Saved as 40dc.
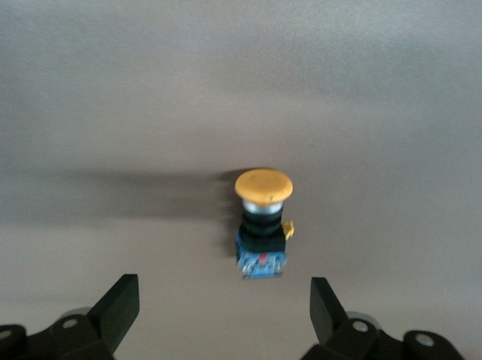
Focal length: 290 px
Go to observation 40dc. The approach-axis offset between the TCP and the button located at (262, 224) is 0.044 meters.
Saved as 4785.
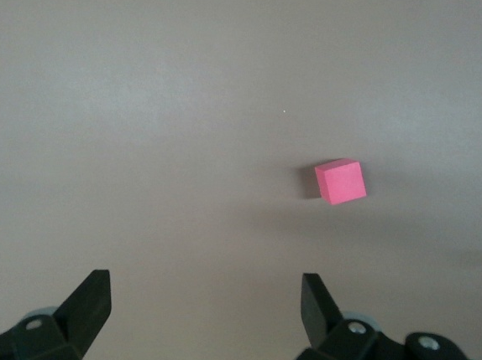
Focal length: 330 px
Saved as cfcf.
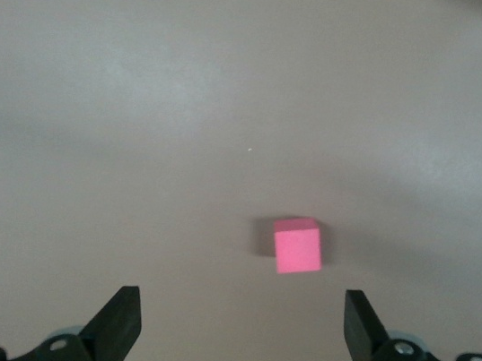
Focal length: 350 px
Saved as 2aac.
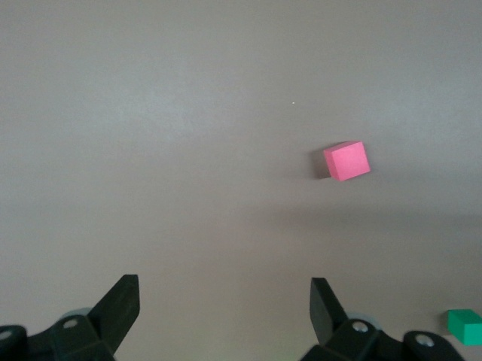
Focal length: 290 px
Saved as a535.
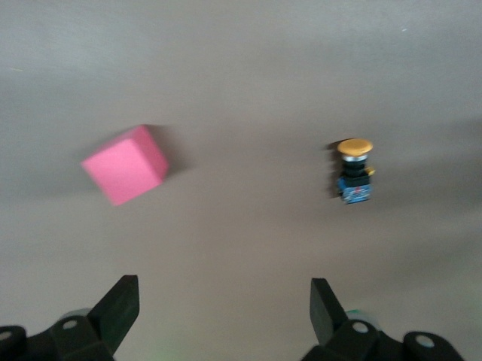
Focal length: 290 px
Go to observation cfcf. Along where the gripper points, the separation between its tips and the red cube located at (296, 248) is 0.305 meters.
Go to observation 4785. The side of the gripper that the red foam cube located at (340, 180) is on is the right.
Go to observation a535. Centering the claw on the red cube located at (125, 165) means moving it 0.113 meters left and 0.069 meters up.
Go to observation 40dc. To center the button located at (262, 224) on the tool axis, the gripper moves 0.024 meters right and 0.029 meters up.
